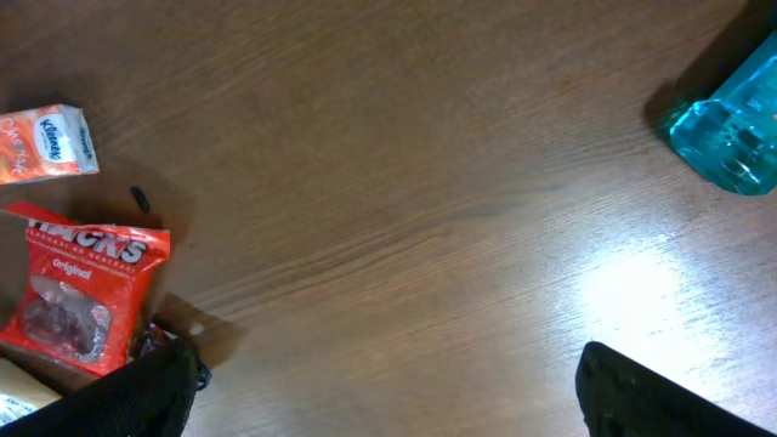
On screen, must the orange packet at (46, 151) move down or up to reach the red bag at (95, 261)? down
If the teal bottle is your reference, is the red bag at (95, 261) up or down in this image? down
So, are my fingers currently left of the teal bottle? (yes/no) yes
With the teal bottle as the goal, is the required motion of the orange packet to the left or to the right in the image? right
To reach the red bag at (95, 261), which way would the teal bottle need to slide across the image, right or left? left
